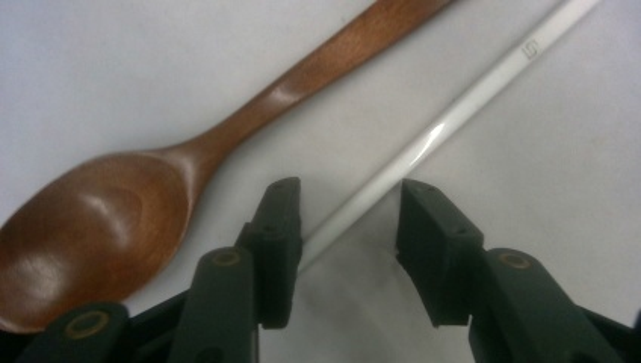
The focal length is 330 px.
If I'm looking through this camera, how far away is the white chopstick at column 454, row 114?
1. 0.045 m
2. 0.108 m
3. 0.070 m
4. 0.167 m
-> 2
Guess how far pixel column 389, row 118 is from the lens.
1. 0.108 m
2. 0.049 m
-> 1
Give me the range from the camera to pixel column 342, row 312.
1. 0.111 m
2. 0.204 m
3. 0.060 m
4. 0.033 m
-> 1
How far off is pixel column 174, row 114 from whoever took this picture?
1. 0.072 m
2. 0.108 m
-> 2
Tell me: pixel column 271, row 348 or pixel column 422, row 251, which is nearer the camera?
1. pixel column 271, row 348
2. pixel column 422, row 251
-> 2
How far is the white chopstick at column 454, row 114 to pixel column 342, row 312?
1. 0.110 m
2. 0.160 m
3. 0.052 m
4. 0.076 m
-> 4
